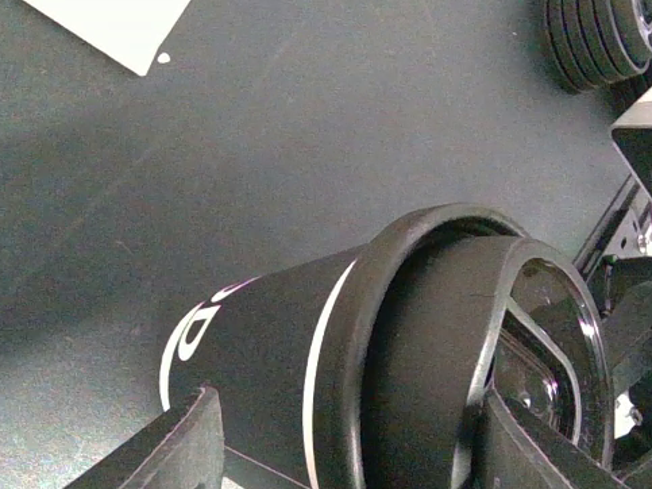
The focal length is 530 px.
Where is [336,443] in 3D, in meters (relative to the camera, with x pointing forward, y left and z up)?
(0.090, -0.002, -0.034)

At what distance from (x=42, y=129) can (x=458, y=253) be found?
0.442ft

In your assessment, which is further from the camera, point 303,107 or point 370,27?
point 370,27

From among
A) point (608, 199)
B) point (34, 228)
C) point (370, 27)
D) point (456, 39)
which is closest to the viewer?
point (34, 228)

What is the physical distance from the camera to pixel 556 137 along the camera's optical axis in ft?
1.31

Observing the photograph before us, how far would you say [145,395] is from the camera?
0.582ft

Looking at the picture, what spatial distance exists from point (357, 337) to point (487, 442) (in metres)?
0.03

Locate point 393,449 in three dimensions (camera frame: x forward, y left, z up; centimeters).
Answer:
(9.1, -1.2, -3.5)

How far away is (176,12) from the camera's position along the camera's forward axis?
0.655ft

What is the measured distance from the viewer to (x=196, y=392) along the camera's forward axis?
91mm

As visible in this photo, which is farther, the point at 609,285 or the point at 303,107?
the point at 609,285

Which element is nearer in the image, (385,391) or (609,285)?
(385,391)

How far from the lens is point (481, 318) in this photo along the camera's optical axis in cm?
9.3

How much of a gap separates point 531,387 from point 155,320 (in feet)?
0.40

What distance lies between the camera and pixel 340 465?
9.0 centimetres

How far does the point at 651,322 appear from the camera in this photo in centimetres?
15.6

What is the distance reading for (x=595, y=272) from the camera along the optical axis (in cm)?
39.0

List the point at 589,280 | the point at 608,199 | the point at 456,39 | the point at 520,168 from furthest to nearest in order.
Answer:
the point at 608,199 > the point at 589,280 > the point at 520,168 > the point at 456,39

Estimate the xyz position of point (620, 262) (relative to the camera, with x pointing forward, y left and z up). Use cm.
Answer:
(39.0, -22.2, -1.4)

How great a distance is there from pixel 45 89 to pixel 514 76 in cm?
30.5

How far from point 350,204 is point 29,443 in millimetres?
154

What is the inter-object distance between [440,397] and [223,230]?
0.435 feet

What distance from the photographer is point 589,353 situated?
0.13 metres
